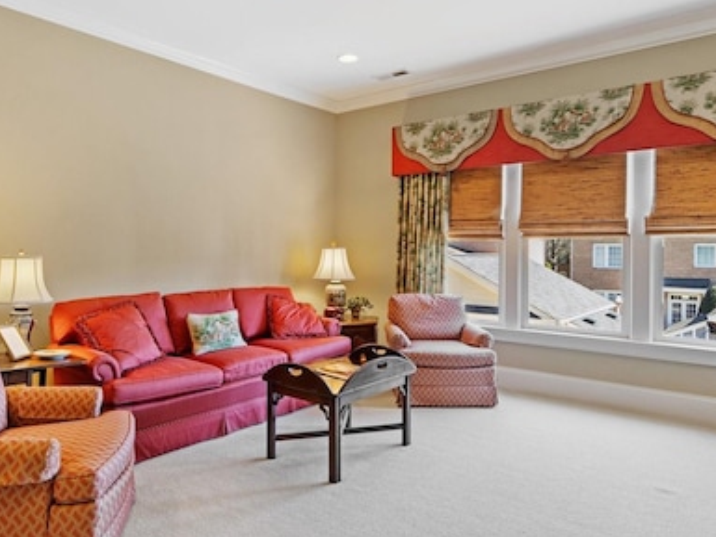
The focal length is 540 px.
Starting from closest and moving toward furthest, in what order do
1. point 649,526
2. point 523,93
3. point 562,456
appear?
point 649,526
point 562,456
point 523,93

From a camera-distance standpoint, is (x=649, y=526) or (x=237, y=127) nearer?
(x=649, y=526)

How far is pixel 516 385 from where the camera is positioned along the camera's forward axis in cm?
512

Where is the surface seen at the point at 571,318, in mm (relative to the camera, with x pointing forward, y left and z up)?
(4998, -1876, -436)

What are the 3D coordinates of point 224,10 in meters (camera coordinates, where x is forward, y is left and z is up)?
(3.71, 0.96, 1.85)

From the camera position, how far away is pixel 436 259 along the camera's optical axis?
18.1 feet

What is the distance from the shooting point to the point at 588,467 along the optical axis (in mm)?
3349

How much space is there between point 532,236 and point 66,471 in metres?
4.28

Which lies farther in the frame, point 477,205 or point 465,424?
point 477,205

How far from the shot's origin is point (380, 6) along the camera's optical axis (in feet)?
12.3

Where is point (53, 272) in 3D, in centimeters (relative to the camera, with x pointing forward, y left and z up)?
(371, 220, -2)

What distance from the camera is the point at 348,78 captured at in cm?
537

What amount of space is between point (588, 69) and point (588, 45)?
8.1 inches

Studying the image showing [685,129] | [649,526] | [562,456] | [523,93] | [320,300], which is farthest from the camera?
[320,300]

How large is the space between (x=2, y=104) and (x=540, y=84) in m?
4.31

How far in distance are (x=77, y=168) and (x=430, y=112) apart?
3417mm

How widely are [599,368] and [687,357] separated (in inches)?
24.8

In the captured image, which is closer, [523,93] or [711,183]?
[711,183]

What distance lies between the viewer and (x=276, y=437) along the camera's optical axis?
3.39m

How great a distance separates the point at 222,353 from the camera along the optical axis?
400cm

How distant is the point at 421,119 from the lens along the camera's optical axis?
18.4 ft

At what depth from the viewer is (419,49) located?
15.1ft

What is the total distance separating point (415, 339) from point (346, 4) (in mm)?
2872
